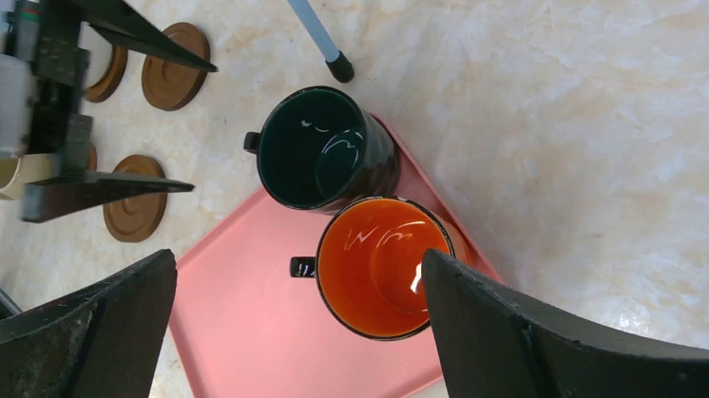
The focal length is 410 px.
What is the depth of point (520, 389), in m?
0.082
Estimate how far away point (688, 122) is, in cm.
25.2
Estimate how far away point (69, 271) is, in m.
0.567
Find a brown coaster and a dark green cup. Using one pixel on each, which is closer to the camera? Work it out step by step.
Brown coaster: at (173, 81), depth ≈ 49.7 cm
Dark green cup: at (324, 147), depth ≈ 36.0 cm
Compare the depths: 36.0 < 49.7
Closer to the camera: dark green cup
